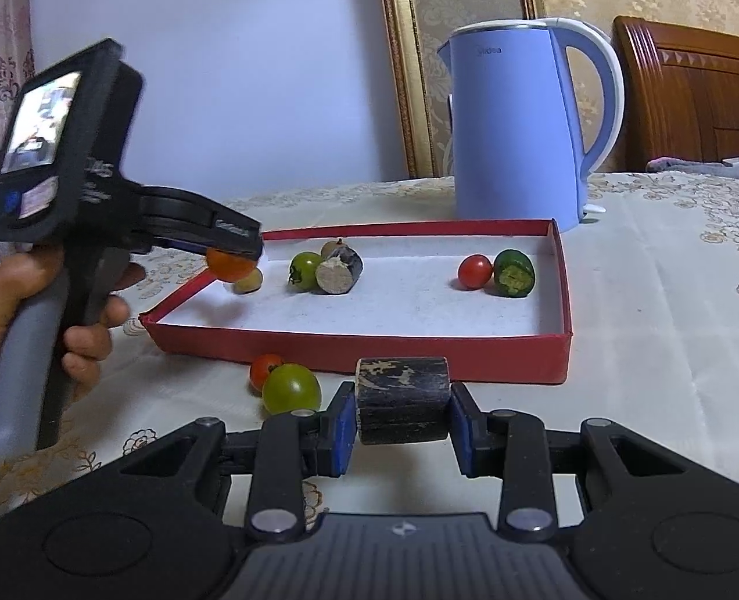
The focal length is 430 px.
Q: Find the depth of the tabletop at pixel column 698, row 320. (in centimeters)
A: 24.0 cm
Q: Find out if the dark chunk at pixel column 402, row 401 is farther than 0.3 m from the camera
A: no
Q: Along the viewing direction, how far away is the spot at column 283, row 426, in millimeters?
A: 90 mm
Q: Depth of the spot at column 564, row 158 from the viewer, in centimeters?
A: 40.4 cm
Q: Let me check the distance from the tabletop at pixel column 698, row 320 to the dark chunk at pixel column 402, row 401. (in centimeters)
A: 24.9 cm
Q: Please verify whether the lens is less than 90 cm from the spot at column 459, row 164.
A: yes
